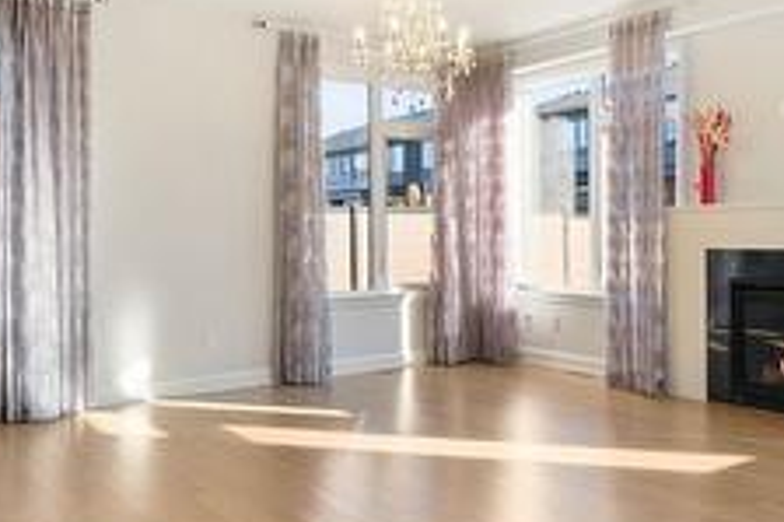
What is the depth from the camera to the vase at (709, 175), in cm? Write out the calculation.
Opposite edges: (709, 151), (709, 204)
Actual size across the view ≈ 38.4 cm
Size in pixels = 204 − 151 = 53 px
Focal length ≈ 850 px
Distance = focal length × actual size ÷ size in pixels = 850 × 38.4 ÷ 53 = 615.8 cm
